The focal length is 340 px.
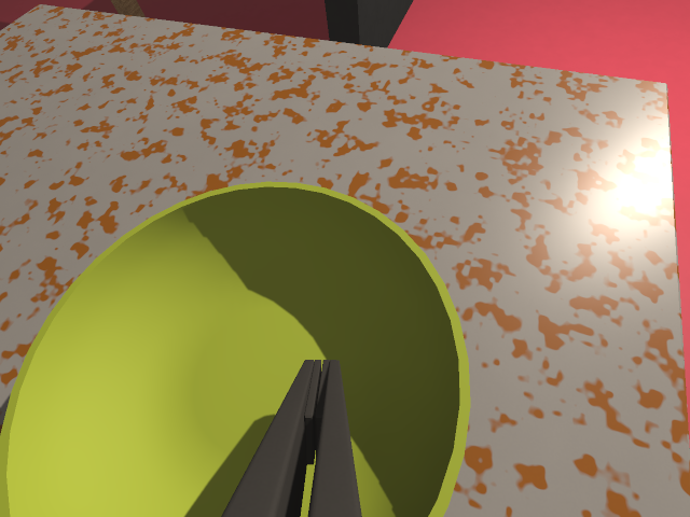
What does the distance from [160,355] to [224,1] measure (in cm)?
262.8

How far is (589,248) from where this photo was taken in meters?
0.162

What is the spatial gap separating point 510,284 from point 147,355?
163 mm

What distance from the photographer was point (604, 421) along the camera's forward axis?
0.417 feet

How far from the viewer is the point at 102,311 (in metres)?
0.140

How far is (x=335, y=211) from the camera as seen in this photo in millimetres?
147

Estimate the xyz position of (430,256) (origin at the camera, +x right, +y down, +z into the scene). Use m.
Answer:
(0.042, -0.001, 0.167)

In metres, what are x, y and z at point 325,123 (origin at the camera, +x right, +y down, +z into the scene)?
(-0.013, -0.088, 0.222)

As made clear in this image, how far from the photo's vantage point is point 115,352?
0.461ft

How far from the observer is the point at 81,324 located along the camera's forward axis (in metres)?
0.134

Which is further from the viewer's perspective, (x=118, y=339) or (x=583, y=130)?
(x=583, y=130)

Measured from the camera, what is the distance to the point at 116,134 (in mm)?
236

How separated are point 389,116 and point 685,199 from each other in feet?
4.673

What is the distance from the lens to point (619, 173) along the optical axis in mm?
181

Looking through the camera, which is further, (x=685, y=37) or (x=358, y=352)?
(x=685, y=37)

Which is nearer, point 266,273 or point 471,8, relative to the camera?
point 266,273

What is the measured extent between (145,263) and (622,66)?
6.655ft
